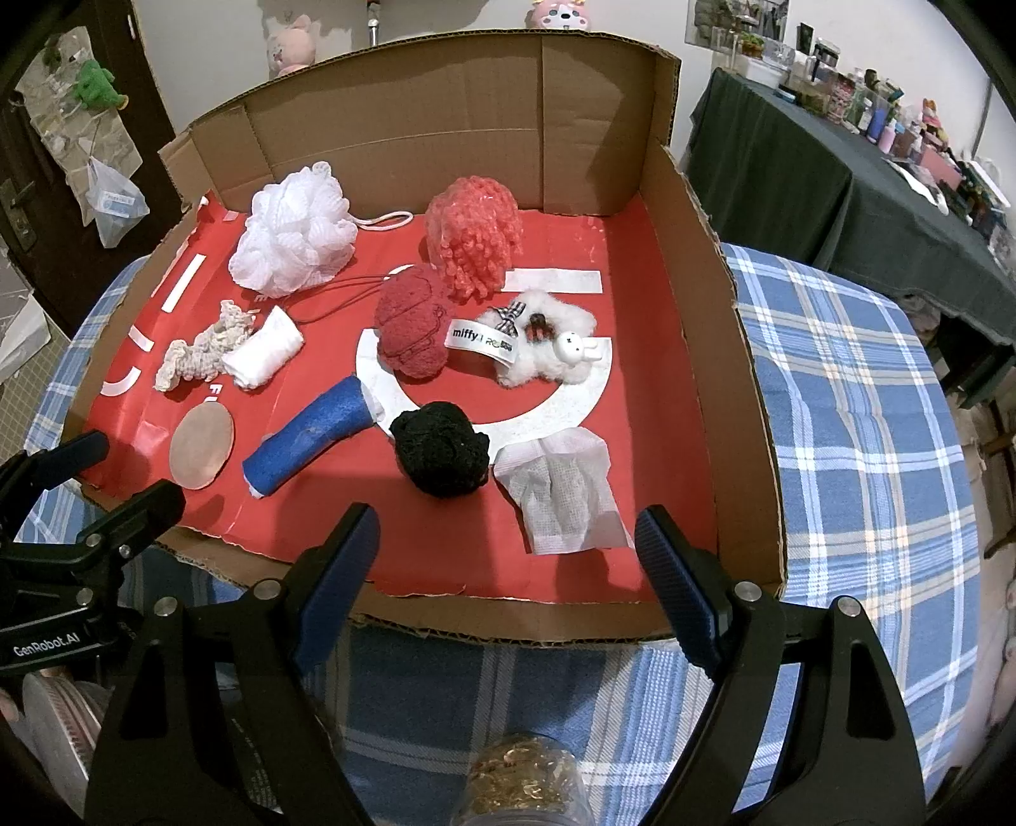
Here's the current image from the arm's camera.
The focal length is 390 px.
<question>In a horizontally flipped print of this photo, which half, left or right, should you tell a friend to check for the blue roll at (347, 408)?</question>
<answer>Right</answer>
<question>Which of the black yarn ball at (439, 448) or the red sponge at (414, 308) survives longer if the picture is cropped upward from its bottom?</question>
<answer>The red sponge</answer>
